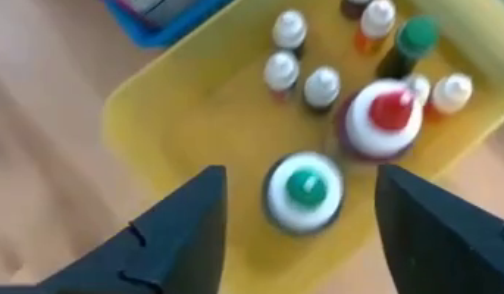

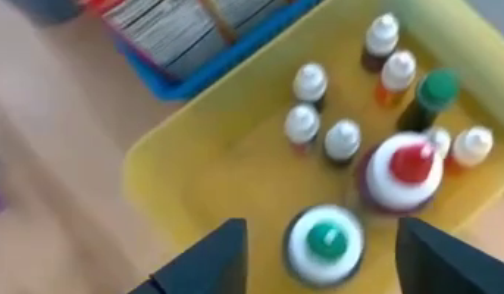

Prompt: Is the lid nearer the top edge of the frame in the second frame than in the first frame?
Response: No.

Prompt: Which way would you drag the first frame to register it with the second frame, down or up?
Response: Down.

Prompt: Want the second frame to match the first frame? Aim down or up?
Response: Down.

